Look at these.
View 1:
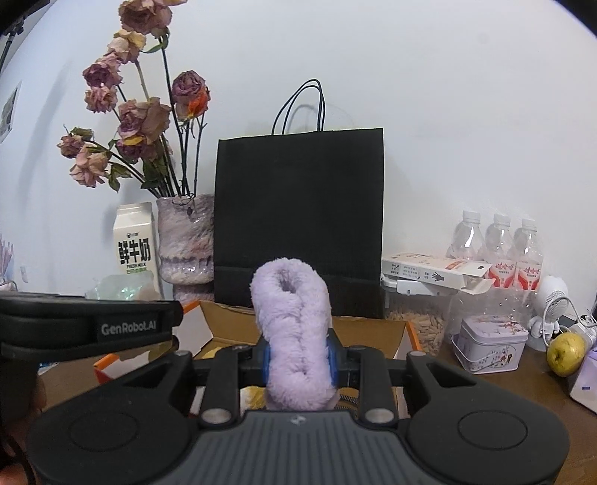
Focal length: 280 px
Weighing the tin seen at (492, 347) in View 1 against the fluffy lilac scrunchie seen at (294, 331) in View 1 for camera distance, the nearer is the fluffy lilac scrunchie.
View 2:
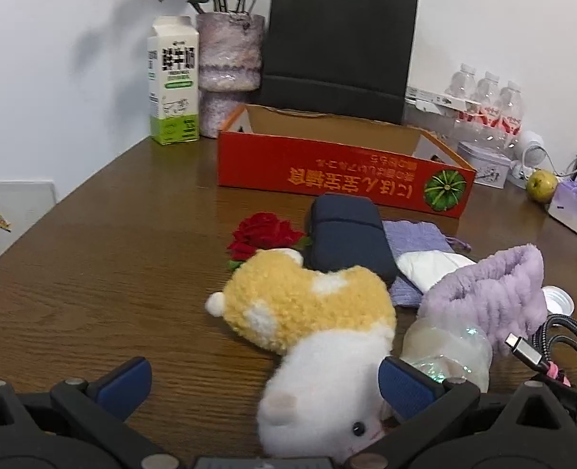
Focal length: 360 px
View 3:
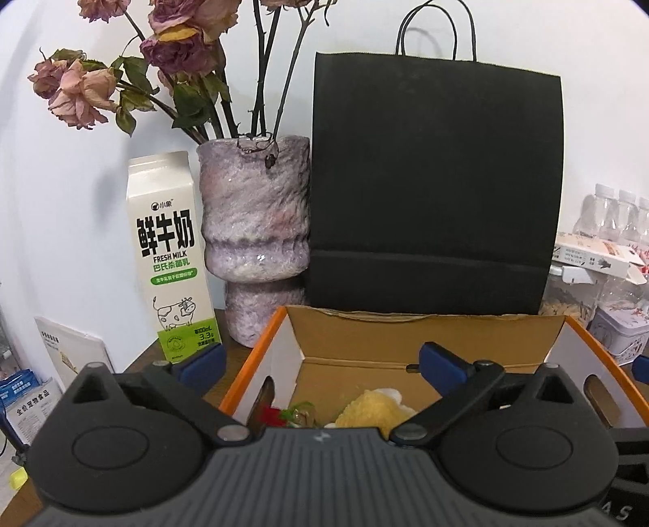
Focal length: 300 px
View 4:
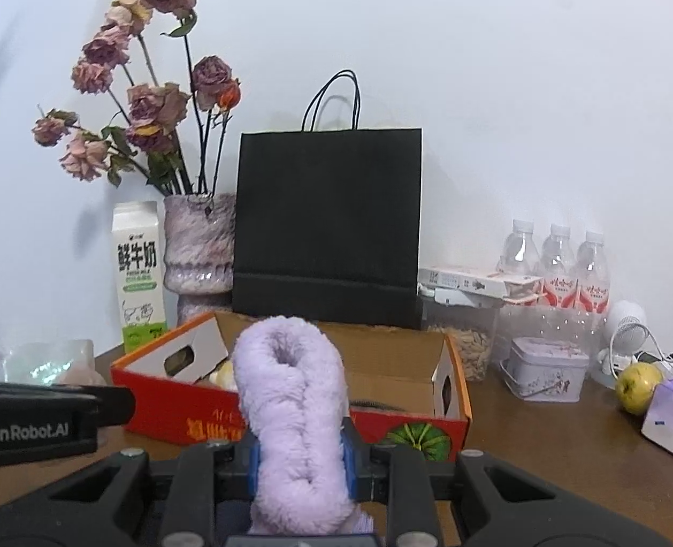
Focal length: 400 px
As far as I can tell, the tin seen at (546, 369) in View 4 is 0.453 m from the camera.
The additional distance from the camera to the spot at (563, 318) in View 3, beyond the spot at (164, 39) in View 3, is 0.109 m.
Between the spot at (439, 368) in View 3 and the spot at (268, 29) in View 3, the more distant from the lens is the spot at (268, 29) in View 3.
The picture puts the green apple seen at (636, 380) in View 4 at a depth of 0.394 m.
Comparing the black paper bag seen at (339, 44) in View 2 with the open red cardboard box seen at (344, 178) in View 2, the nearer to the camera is the open red cardboard box.
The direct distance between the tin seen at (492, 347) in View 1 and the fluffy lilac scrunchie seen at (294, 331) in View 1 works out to 0.351 m.
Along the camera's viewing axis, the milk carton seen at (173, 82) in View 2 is 0.555 m out.
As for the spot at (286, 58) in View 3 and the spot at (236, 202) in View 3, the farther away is the spot at (286, 58) in View 3.
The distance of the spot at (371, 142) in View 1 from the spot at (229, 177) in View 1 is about 0.213 m.
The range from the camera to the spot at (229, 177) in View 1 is 0.396 m.
